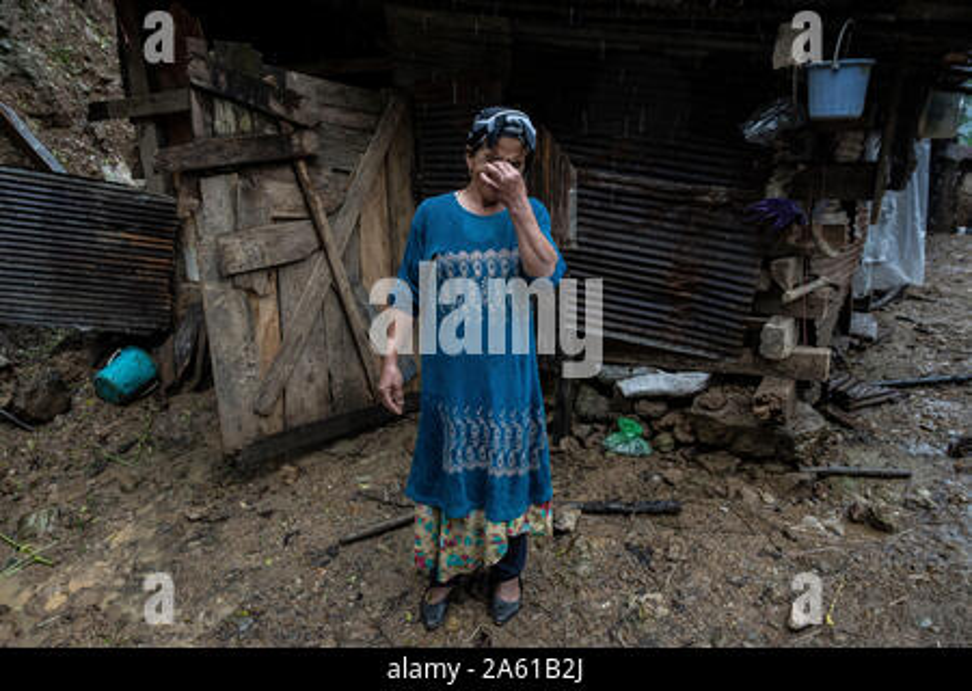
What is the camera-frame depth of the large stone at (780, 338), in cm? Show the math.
Opposite edges: (778, 315), (778, 360)
Real span parallel to the image plane ≈ 30.3 cm
Span in the image = 360 - 315 = 45 px
Focal length ≈ 580 px
Distance = focal length · real span / span in the image = 580 · 30.3 / 45 = 390.5 cm
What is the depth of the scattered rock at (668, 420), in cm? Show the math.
Opposite edges: (655, 429), (683, 412)
Real span parallel to the image plane ≈ 24.0 cm
Span in the image = √((683 - 655)² + (429 - 412)²) = 33 px
Distance = focal length · real span / span in the image = 580 · 24.0 / 33 = 421.8 cm
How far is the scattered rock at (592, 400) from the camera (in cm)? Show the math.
Opposite edges: (586, 384), (586, 421)
Real span parallel to the image plane ≈ 29.2 cm
Span in the image = 421 - 384 = 37 px
Distance = focal length · real span / span in the image = 580 · 29.2 / 37 = 457.7 cm
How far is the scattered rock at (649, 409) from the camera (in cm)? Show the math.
Opposite edges: (634, 408), (668, 410)
Real span parallel to the image plane ≈ 25.3 cm
Span in the image = √((668 - 634)² + (410 - 408)²) = 34 px
Distance = focal length · real span / span in the image = 580 · 25.3 / 34 = 431.6 cm
